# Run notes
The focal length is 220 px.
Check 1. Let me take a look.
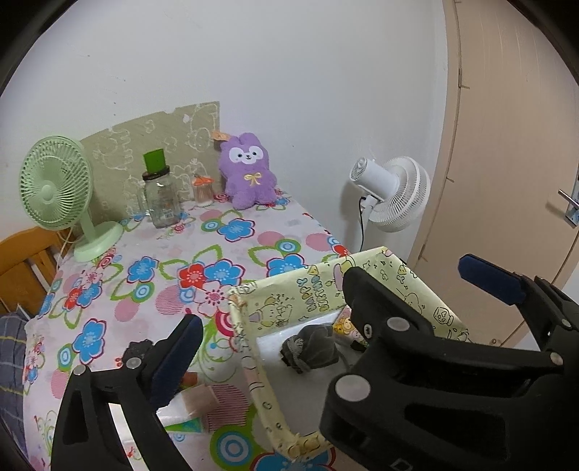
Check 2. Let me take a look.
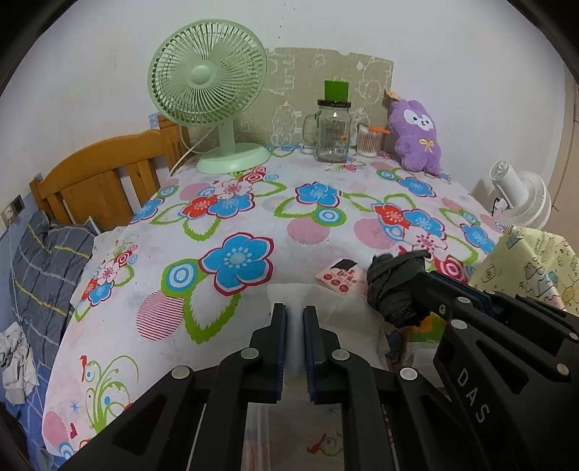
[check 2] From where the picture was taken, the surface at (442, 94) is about 0.42m away.
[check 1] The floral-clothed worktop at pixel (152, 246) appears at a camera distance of 0.42m.
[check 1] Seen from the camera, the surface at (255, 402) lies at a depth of 0.12m.
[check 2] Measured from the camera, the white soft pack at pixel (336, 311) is 0.14m away.
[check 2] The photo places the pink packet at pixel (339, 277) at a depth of 0.21m.
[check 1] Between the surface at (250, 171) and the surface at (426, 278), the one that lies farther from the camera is the surface at (426, 278).
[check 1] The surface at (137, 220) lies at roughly 0.52m from the camera.
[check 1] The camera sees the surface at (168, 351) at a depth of 0.08m.
